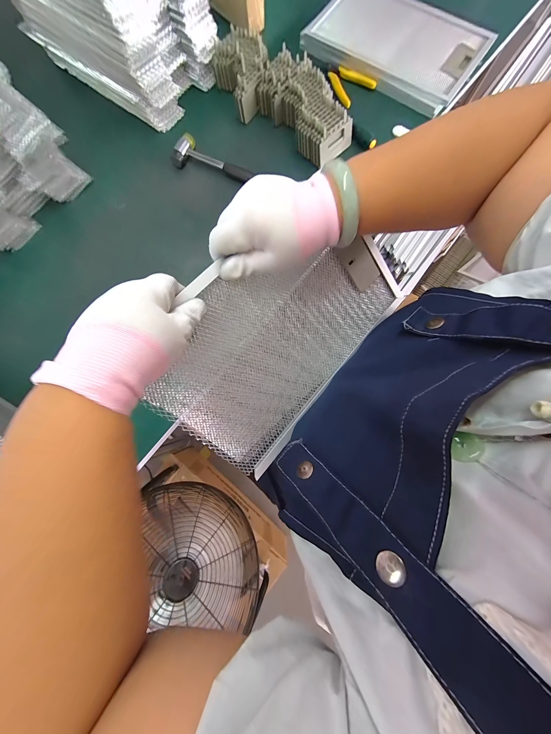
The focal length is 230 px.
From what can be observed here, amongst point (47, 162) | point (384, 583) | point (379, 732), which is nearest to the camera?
point (379, 732)

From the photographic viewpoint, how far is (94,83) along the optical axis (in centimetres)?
47.1

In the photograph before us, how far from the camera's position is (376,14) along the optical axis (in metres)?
0.51

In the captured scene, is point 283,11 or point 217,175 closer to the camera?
point 217,175

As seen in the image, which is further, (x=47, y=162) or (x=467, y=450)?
(x=47, y=162)

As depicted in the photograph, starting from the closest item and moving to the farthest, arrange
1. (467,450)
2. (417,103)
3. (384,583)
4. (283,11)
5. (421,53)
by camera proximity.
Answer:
(384,583) → (467,450) → (417,103) → (421,53) → (283,11)

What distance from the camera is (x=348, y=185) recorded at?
0.20 meters

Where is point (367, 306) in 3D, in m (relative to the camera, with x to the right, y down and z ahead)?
(0.133, -0.087, 0.334)

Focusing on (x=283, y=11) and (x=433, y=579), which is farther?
(x=283, y=11)

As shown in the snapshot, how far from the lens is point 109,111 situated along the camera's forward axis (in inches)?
20.36

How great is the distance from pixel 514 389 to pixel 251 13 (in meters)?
0.85

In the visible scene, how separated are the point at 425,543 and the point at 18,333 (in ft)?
2.19

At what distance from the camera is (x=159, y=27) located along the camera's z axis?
417mm

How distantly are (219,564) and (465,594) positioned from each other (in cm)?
70.2

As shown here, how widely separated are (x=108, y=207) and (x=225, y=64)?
0.36m

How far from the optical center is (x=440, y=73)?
0.44 m

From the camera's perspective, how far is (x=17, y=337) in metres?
0.44

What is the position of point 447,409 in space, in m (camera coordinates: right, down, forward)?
(0.117, 0.029, 0.158)

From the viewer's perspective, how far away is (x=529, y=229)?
17.8cm

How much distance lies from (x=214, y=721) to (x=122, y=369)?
0.17 metres

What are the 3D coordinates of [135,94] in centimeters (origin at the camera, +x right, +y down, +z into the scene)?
(-26.2, -50.9, 43.4)

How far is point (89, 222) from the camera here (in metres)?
0.47

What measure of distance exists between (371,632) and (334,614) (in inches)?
0.79
